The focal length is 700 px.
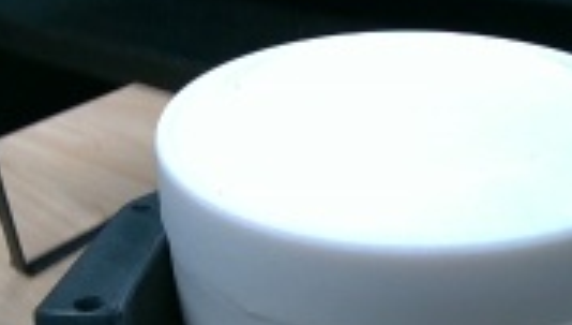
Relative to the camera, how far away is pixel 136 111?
0.70 meters

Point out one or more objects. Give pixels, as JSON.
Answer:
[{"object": "smooth white plastic-looking lid", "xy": [425, 159]}]

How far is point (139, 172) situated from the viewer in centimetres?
58.9

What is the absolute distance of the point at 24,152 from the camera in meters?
0.64

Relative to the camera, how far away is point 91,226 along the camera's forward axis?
516 millimetres

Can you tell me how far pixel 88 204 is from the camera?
0.55 meters
